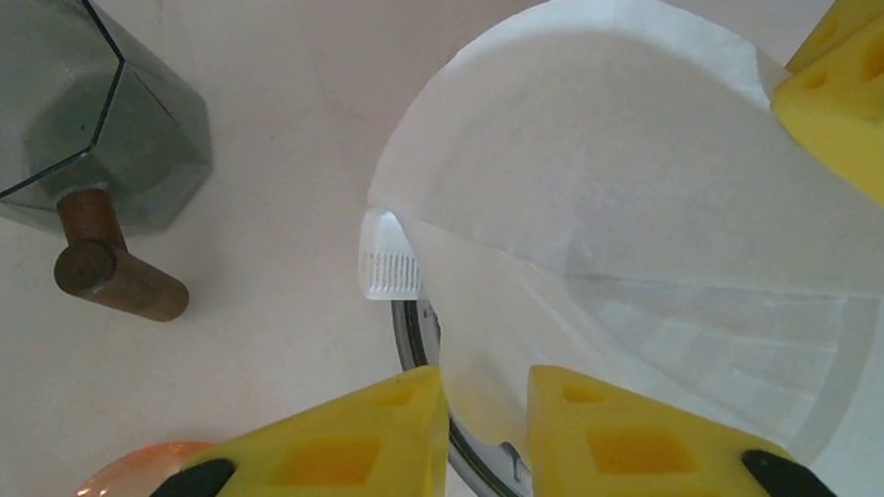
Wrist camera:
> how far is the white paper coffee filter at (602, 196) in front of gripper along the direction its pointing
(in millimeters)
54 millimeters
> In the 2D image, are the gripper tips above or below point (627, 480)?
above
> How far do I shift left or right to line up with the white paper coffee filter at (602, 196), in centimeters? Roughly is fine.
right 3 centimeters
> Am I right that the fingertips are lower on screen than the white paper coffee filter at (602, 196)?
yes
